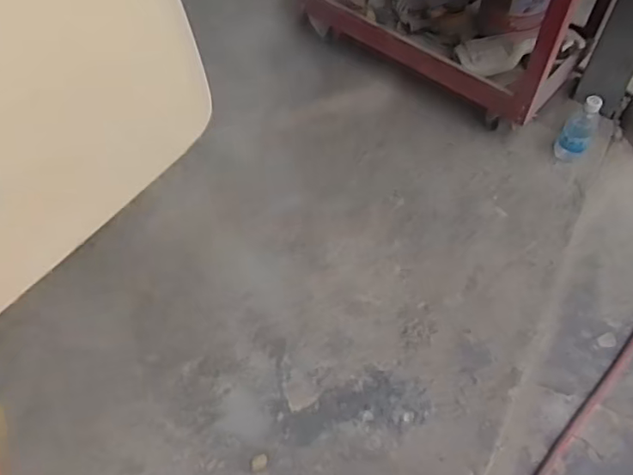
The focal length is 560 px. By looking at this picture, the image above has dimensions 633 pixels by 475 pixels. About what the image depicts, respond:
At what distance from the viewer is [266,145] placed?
1173mm

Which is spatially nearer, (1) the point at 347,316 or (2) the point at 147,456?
(2) the point at 147,456

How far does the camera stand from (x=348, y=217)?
45.43 inches

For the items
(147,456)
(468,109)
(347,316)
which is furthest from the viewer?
(468,109)

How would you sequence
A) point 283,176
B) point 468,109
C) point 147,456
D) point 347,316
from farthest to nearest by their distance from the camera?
point 468,109, point 283,176, point 347,316, point 147,456

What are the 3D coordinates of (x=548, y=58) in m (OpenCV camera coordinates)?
(0.447, -0.344, 1.070)

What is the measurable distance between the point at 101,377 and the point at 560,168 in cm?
102.8

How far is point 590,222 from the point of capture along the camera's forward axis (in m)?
1.168

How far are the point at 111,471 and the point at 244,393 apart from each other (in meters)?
0.228

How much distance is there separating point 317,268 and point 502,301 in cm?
35.6

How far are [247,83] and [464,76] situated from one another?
49.3 centimetres

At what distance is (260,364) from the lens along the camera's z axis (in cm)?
96.5

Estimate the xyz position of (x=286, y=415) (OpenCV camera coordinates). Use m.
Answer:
(-0.049, 0.292, 0.918)

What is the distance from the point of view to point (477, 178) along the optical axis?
3.992 feet

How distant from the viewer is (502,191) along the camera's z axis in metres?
1.177

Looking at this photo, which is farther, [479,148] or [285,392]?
[479,148]

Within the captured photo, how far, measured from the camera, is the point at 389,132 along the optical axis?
1.309m

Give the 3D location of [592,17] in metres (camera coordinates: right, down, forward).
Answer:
(0.629, -0.501, 1.265)

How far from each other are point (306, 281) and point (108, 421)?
411 mm

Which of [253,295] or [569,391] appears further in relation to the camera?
[253,295]

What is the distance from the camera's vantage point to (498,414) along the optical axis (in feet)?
3.003

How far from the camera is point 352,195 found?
1195 mm

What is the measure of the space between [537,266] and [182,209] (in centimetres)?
71.2
